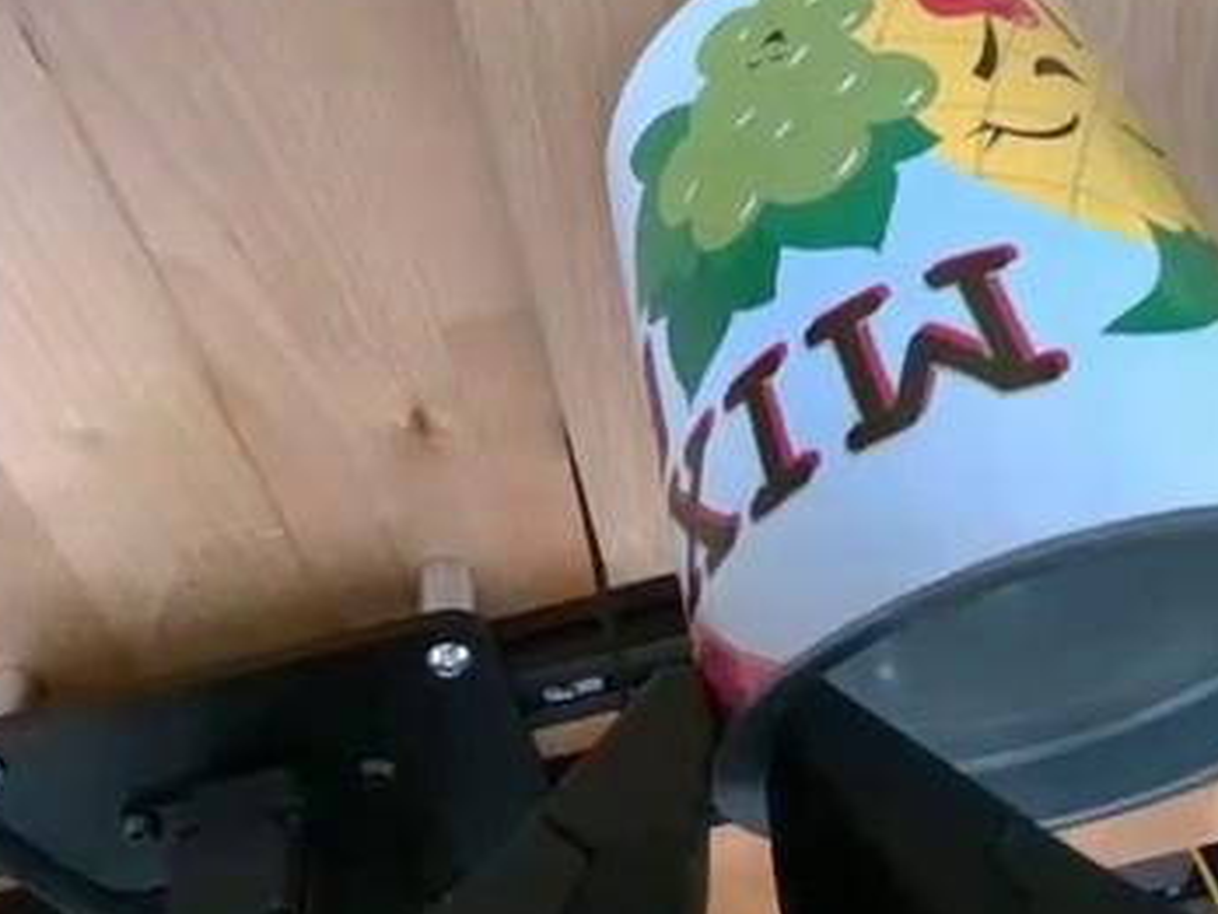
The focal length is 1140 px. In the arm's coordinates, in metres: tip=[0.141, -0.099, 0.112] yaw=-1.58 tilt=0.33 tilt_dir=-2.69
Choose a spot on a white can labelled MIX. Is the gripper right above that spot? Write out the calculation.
White can labelled MIX: pixel (904, 313)
Spot straight below the gripper: (605, 314)
Offset right in the picture ~ 0.017 m
Offset up in the picture ~ 0.035 m
Picture right, in the arm's axes = (cos(yaw), sin(yaw)) = (cos(-1.58), sin(-1.58)) = (-0.009, -1.000)
Picture up, in the arm's axes = (-sin(yaw), cos(yaw)) = (1.000, -0.009)
Move = offset right * picture right + offset up * picture up = 0.017 * (-0.009, -1.000) + 0.035 * (1.000, -0.009) = (0.035, -0.017) m
Target = tip + move = (0.141, -0.099) + (0.035, -0.017) = (0.176, -0.116) m
Distance to move = sqrt(0.035**2 + (-0.017)**2) = 0.039 m
Lined up (within 0.02 m)? 0.039 >= 0.02, so no
